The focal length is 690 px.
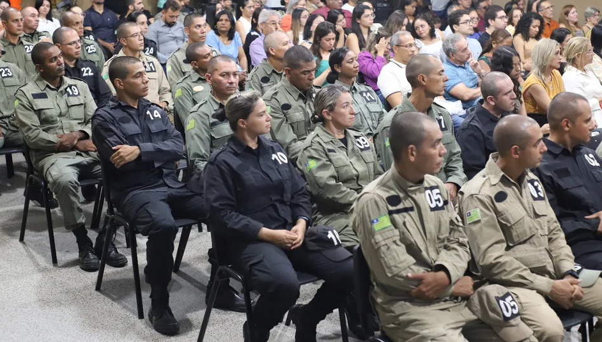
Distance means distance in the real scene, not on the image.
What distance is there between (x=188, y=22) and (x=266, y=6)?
394 centimetres

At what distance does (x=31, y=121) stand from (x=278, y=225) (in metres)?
2.02

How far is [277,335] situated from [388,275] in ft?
3.71

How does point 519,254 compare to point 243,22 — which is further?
point 243,22

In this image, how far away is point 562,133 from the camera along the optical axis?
3165mm

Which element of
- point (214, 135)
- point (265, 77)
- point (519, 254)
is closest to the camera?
point (519, 254)

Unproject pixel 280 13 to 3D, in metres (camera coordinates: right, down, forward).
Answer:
(-0.26, -2.00, 8.76)

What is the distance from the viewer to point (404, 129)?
251 cm

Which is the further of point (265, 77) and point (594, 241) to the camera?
point (265, 77)

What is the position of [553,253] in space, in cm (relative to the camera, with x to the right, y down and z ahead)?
(100, 33, 275)

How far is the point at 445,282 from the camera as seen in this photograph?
7.92 feet

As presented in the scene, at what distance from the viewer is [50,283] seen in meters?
3.87

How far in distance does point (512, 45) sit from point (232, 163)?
509 centimetres

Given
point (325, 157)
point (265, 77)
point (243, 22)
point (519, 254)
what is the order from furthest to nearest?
point (243, 22) → point (265, 77) → point (325, 157) → point (519, 254)

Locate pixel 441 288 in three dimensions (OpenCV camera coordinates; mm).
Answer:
(493, 411, 2419)

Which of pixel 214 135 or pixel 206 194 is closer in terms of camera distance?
pixel 206 194

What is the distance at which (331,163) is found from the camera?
132 inches

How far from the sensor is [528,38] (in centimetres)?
719

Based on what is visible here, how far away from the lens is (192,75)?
4.94 m

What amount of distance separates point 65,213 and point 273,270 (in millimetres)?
1690

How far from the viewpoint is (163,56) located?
283 inches

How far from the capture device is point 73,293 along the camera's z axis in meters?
3.74

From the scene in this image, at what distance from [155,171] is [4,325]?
3.53 ft
